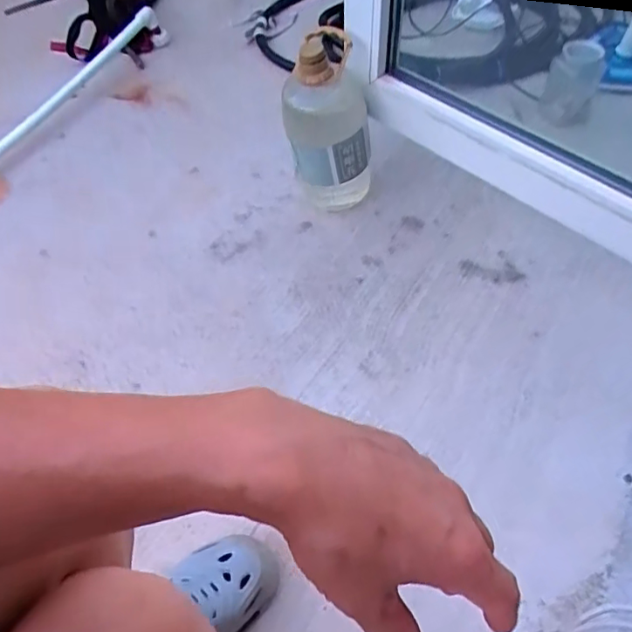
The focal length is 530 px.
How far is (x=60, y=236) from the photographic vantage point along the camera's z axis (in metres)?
1.072

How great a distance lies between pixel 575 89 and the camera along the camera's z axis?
3.764ft

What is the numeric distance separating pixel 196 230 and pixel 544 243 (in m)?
0.657

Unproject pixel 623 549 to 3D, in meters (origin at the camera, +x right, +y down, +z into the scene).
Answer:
(0.387, 0.293, 0.664)

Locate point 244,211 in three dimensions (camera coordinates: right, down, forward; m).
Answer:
(-0.138, -0.203, 1.029)

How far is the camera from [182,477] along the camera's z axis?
19.0 centimetres

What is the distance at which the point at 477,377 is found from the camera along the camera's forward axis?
82.5 centimetres

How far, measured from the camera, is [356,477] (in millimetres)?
207

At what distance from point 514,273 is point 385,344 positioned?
0.272 m

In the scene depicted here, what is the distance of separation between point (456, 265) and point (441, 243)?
0.060 m

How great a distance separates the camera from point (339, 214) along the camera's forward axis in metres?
1.015

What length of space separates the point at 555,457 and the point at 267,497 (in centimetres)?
66.9

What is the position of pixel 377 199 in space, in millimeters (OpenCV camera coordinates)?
(121, -229, 1036)

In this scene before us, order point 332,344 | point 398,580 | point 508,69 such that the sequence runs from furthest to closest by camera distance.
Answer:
point 508,69 > point 332,344 > point 398,580

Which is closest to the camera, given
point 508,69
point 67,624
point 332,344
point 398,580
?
point 398,580

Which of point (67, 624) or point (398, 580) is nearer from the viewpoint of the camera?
point (398, 580)

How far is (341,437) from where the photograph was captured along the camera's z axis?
21.4 cm

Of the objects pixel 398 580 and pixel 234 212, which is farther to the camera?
pixel 234 212

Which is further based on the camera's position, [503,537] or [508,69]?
[508,69]

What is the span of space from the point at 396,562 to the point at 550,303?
2.598 feet

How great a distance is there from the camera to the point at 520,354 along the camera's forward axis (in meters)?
0.836

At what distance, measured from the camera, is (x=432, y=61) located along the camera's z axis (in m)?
1.069

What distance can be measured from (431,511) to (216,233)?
86.0 centimetres
